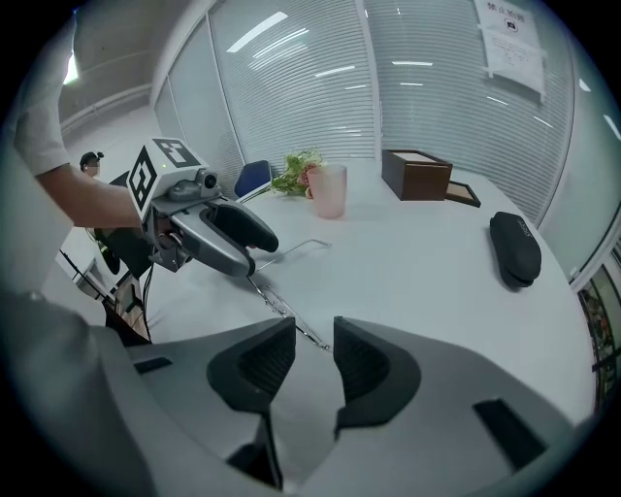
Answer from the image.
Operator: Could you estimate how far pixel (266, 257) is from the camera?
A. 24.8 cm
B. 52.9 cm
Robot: A. 24.8 cm
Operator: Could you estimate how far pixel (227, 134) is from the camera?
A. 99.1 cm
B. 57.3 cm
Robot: A. 99.1 cm
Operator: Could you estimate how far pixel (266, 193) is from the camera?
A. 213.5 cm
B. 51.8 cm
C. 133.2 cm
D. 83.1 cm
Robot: B. 51.8 cm
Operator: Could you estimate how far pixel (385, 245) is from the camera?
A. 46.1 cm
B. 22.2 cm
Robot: B. 22.2 cm
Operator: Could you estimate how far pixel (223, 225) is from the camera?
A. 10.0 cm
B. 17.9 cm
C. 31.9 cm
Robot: B. 17.9 cm
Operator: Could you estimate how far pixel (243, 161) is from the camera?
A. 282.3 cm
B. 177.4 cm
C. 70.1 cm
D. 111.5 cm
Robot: D. 111.5 cm
